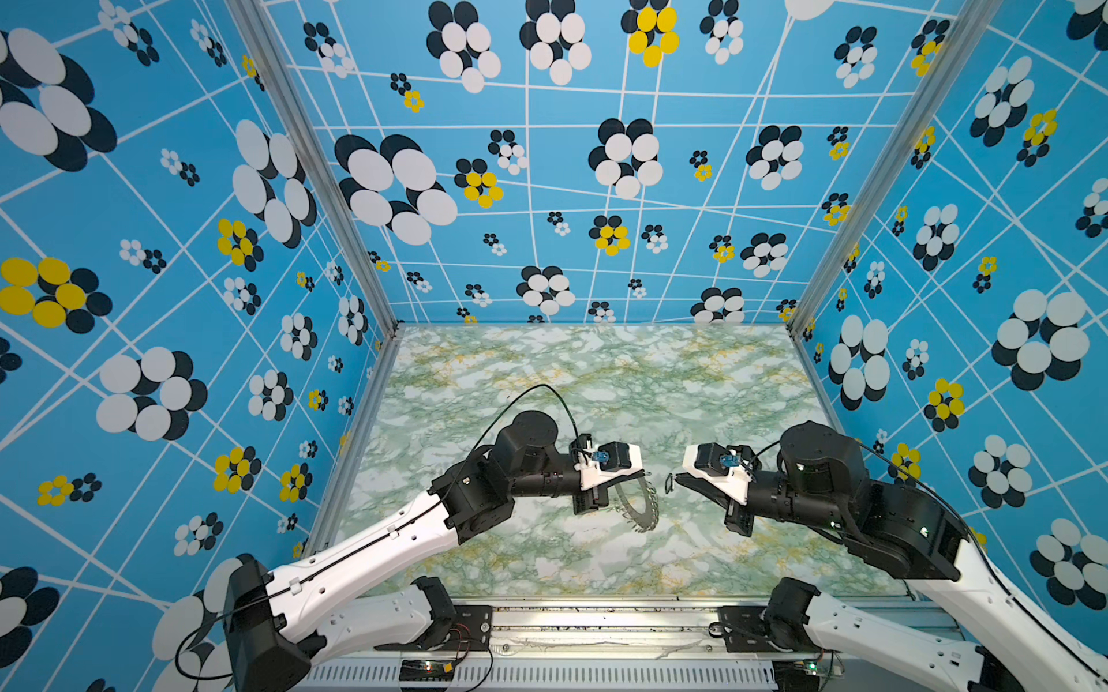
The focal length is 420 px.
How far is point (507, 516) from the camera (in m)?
0.529
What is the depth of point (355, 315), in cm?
108.9
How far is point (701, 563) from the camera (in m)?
0.825
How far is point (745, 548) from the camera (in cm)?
83.9
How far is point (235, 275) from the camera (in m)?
0.701
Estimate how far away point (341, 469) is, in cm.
100.0
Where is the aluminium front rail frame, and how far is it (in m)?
(539, 649), 0.732 m
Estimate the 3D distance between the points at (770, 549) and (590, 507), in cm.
50.5
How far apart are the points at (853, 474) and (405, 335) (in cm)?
109.7
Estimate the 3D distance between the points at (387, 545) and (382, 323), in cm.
89.4
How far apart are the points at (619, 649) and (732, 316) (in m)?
0.901
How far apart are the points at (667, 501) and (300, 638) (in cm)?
67.7
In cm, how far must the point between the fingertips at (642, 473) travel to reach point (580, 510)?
10.9
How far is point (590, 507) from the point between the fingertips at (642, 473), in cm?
11.2
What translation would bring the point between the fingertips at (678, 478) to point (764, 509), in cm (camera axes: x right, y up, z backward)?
7.7, -0.9, 10.2
